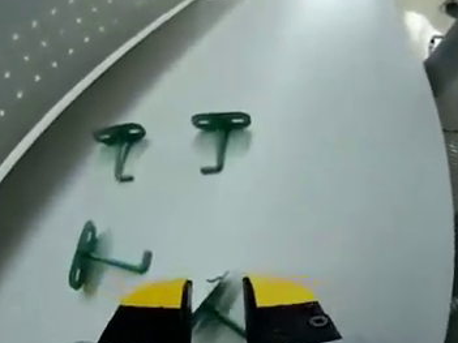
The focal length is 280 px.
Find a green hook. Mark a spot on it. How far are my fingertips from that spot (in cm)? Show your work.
Where the fingertips would meet: at (207, 255), depth: about 12.4 cm
Green hook: at (225, 123), depth: about 20.5 cm
Ahead = object depth - fingertip depth = 20.5 - 12.4 = 8.1 cm
Right of the fingertips: about 1.1 cm
Down from the fingertips: about -6.9 cm
Straight-line distance = sqrt(ahead^2 + right^2 + down^2) = sqrt(8.1^2 + 1.1^2 + (-6.9)^2) = 10.7 cm
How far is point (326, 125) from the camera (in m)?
0.21
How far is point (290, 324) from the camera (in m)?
0.07
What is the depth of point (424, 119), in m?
0.20
